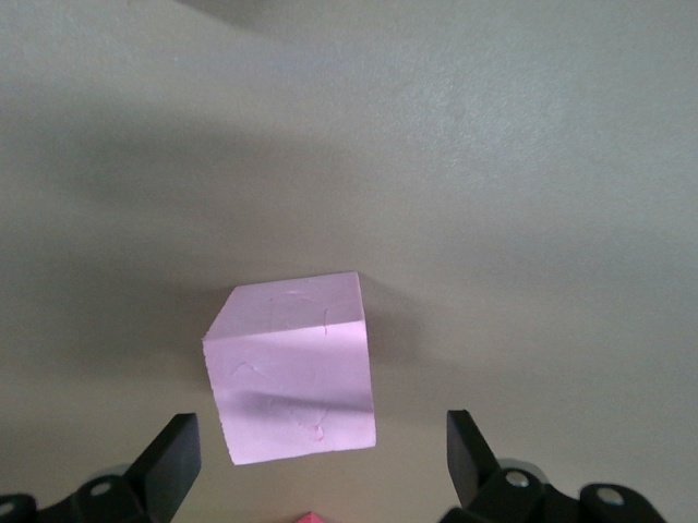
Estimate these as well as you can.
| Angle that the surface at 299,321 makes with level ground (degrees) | 89 |
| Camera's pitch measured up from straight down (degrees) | 17 |
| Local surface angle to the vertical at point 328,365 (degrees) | 87 |
